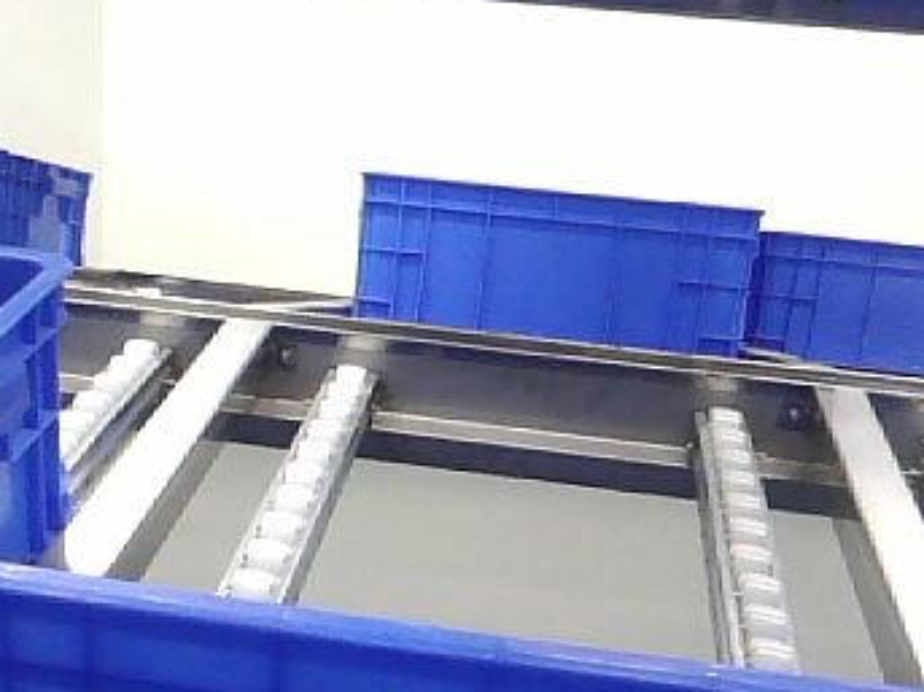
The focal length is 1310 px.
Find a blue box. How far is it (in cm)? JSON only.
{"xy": [577, 267], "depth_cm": 126.8}
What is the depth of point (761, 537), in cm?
79.7
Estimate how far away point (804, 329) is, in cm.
150.1
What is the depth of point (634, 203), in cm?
124.9
